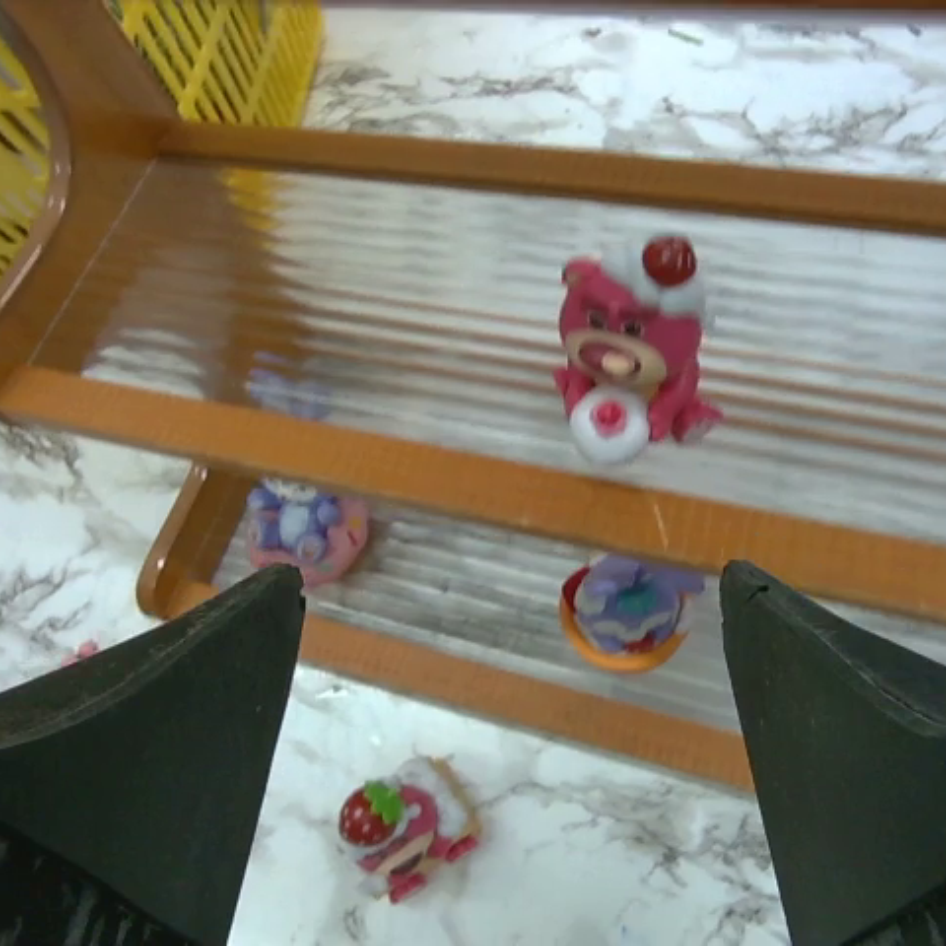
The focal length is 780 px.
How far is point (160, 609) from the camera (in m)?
0.376
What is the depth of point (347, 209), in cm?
29.3
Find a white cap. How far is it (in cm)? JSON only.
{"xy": [633, 265], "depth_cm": 18.1}
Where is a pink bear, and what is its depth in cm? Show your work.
Pixel: (633, 314)
Edge pixels: (567, 355), (700, 336)
Apparent span = √((700 - 567)² + (355 - 336)²) = 134 px
True span ≈ 3.4 cm
Distance from the camera = focal length · true span / apparent span = 780 · 3.4 / 134 = 19.8 cm
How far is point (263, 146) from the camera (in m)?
0.307
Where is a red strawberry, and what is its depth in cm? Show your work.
Pixel: (369, 816)
Edge pixels: (345, 801), (396, 827)
Apparent span = √((396 - 345)² + (827 - 801)²) = 57 px
True span ≈ 2.1 cm
Distance from the camera = focal length · true span / apparent span = 780 · 2.1 / 57 = 28.7 cm
